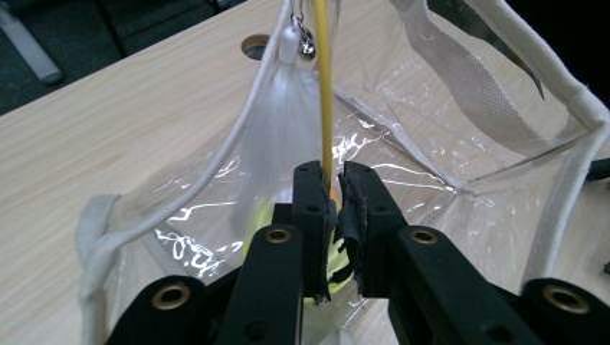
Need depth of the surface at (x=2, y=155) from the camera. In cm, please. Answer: 28.7 centimetres
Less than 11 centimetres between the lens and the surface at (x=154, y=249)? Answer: no
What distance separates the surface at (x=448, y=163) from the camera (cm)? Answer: 32.7 centimetres
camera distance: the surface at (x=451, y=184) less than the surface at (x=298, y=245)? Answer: no
